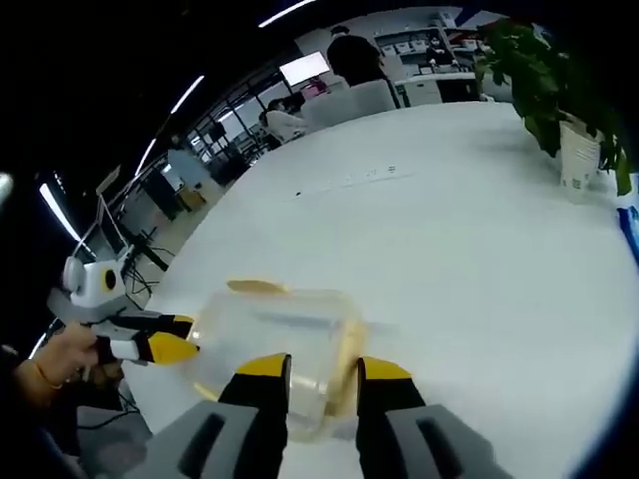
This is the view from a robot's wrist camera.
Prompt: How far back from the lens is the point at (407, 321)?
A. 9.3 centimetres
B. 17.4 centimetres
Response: B.

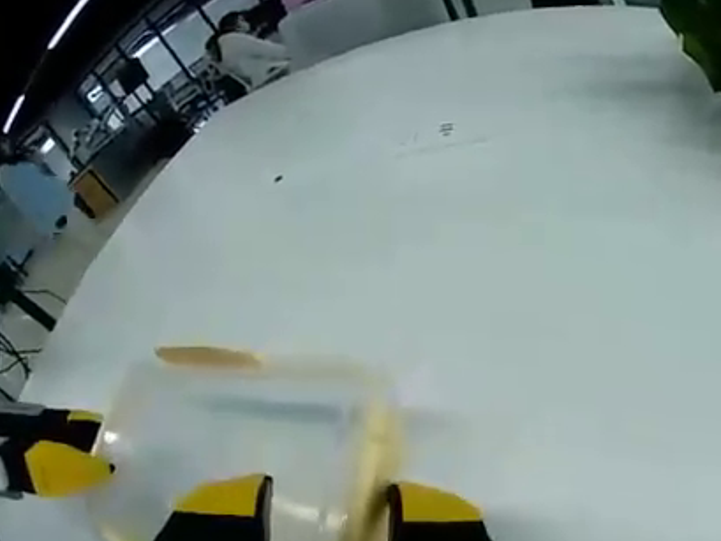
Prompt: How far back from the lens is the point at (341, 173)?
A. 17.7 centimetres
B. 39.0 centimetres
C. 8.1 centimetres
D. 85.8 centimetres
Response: B.

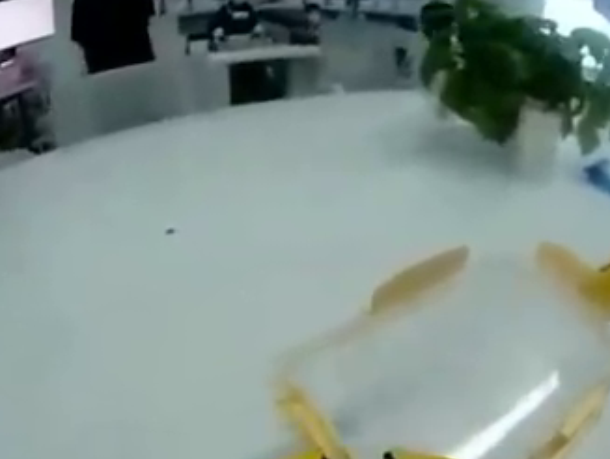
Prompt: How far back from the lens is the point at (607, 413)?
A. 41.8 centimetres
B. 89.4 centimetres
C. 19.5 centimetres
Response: C.

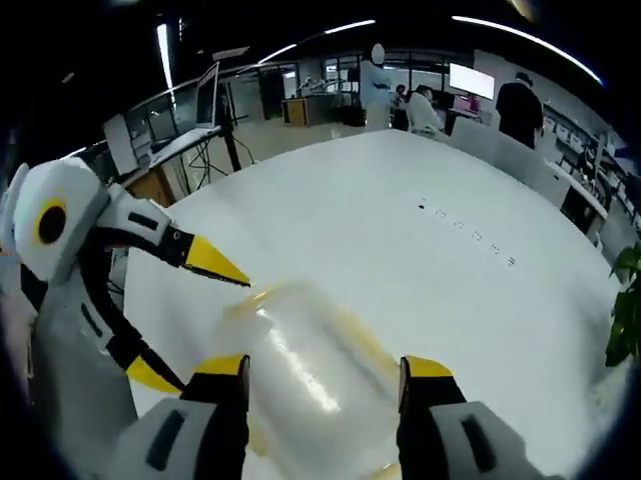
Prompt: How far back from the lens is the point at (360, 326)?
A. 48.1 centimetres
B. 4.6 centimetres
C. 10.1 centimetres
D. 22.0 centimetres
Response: D.

